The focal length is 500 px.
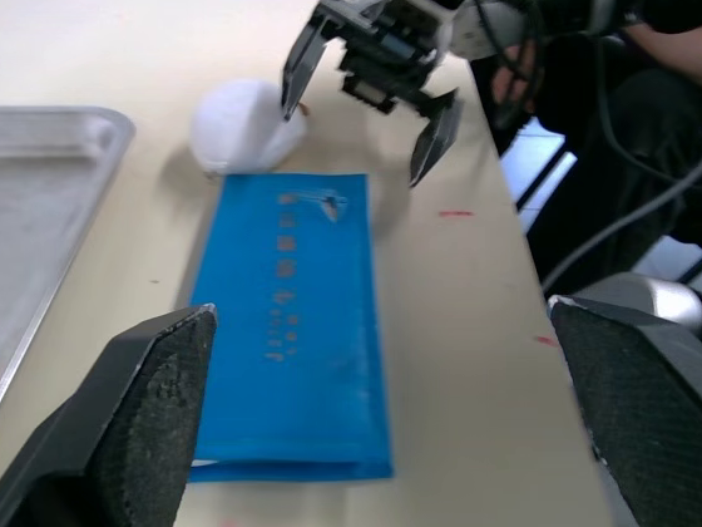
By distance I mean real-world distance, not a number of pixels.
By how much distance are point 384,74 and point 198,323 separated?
9.60 inches

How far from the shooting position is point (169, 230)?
0.888 feet

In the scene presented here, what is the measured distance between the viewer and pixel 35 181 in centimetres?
30.8

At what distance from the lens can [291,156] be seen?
1.083ft

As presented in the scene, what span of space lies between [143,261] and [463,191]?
18.9 cm

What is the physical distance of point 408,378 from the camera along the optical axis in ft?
0.68

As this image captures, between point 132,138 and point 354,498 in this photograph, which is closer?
point 354,498

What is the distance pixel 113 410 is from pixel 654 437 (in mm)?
73

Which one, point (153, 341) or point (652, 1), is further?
point (652, 1)

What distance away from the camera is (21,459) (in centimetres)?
5.7

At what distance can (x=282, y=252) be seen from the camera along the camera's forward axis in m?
0.23

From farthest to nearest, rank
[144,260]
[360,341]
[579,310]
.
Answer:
1. [144,260]
2. [360,341]
3. [579,310]

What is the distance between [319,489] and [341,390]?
0.04 meters

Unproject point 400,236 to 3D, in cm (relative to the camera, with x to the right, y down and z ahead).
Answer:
(2.7, -1.5, 27.3)

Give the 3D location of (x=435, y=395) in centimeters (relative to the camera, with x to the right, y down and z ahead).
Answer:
(3.4, 5.3, 20.0)

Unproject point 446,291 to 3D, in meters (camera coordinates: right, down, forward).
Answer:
(0.046, 0.014, 0.242)

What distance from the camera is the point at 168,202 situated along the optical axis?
0.946 ft

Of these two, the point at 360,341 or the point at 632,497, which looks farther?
the point at 360,341

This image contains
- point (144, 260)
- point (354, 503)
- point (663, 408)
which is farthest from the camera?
point (144, 260)

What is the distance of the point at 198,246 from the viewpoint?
0.26 meters

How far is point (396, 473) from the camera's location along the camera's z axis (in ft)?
0.58

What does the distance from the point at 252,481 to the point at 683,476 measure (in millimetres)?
143

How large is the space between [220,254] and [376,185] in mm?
115
